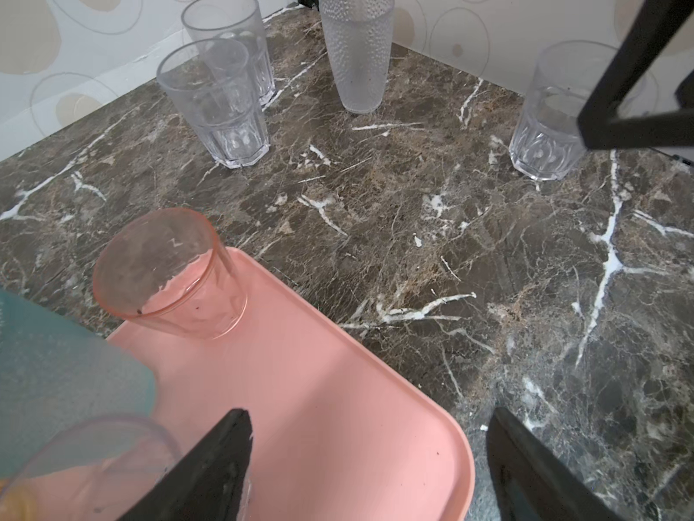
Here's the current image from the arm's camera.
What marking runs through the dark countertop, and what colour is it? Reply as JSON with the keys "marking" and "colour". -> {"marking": "veins", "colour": "white"}
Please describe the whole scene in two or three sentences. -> A pink tray sits at the lower left with a pinkish clear cup, a teal container and a clear rounded item on or over it. Several clear glasses stand further back near a pale wall with circle patterns. Dark gripper parts show at the bottom and right edges of the view.
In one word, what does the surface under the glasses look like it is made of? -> Marble
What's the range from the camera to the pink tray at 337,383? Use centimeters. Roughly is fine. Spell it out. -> Twenty-two centimetres
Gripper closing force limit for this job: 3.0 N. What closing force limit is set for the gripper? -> 3.0 N
